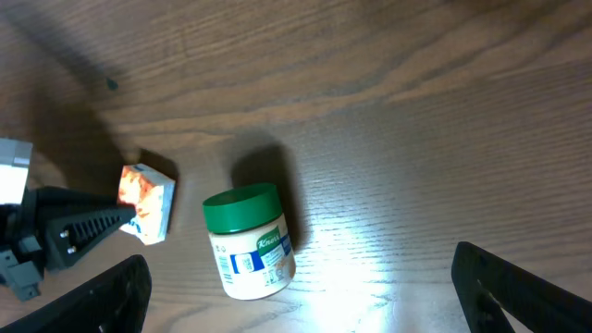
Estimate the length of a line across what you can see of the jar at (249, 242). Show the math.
True span ≈ 6.0 cm
Opposite edges: (214, 251), (286, 233)
Apparent span = sqrt((286 - 214)^2 + (251 - 233)^2) = 74 px
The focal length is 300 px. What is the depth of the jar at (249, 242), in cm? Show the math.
Depth = focal length * true span / apparent span = 300 * 6.0 / 74 = 24.3 cm
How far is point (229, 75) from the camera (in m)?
0.276
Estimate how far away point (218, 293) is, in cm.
33.0
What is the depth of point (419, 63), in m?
0.231
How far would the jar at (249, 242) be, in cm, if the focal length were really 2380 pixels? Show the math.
Depth = focal length * true span / apparent span = 2380 * 6.0 / 74 = 193.0 cm
